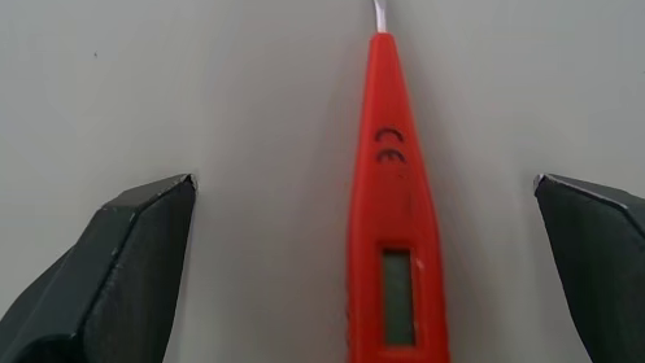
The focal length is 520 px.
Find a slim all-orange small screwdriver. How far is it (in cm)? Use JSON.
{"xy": [392, 280], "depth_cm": 9.1}
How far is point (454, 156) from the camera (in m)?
0.113
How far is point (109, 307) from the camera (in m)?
0.064
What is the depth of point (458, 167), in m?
0.112
